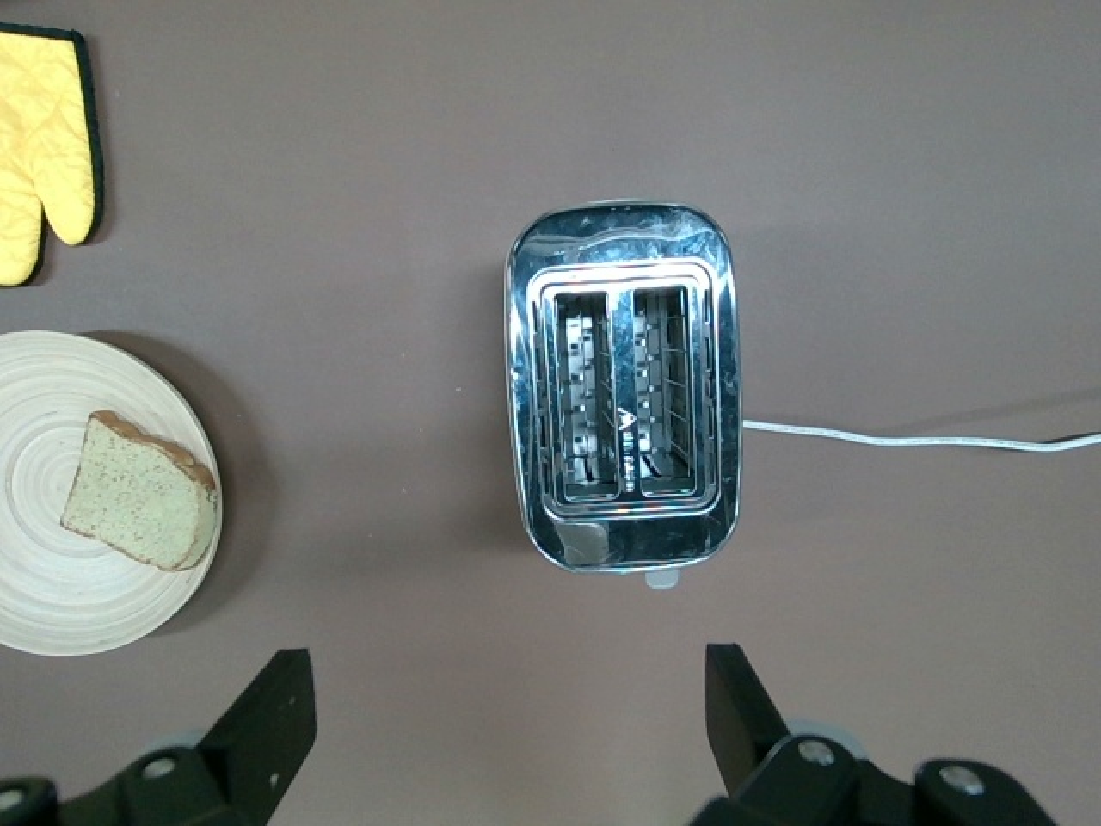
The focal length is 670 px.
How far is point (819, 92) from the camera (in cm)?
59.0
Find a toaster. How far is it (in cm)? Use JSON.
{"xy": [621, 308], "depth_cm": 43.6}
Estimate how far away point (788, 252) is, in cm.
60.7
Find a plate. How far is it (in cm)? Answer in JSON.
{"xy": [74, 594], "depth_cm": 63.2}
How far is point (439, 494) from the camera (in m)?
0.638
